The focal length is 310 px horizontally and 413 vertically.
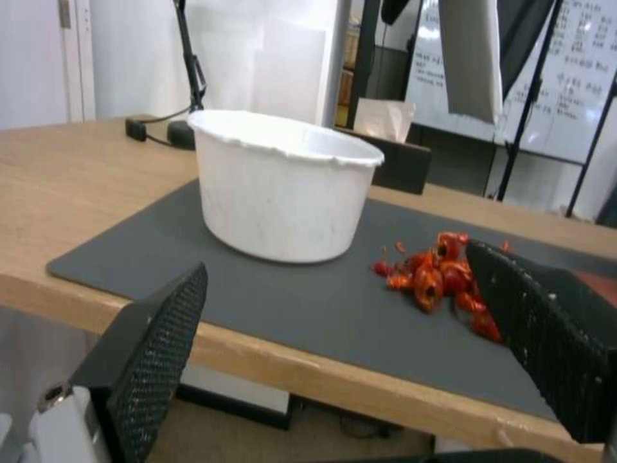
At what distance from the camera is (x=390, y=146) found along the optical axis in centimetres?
68.7

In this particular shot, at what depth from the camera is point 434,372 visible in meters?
0.260

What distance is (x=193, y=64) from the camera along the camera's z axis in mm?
727

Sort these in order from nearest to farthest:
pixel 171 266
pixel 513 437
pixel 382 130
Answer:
1. pixel 513 437
2. pixel 171 266
3. pixel 382 130

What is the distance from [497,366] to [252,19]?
82.1 centimetres

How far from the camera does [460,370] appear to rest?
265 millimetres

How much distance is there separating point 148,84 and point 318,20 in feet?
1.662

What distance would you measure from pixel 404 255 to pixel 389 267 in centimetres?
4.5

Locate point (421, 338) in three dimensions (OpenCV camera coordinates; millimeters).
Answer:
(106, 75, 292)

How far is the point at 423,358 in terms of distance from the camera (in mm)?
272

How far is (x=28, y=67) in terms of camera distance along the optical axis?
65.6cm

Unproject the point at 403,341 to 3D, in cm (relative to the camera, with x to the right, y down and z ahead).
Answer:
(8.7, 7.5, 28.6)

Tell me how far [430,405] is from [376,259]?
17.9 cm

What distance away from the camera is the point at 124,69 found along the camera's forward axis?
0.906 meters

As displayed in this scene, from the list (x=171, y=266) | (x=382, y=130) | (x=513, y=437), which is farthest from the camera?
(x=382, y=130)

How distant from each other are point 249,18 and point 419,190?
0.556 metres

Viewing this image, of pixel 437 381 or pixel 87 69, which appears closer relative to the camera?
pixel 437 381

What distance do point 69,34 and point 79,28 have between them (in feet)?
0.099

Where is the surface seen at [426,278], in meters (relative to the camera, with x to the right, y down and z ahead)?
(0.128, 0.038, 0.340)

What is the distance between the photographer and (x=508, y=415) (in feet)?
0.776

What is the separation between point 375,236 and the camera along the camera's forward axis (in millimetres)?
452

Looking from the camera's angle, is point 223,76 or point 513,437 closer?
point 513,437

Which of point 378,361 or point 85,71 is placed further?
point 85,71
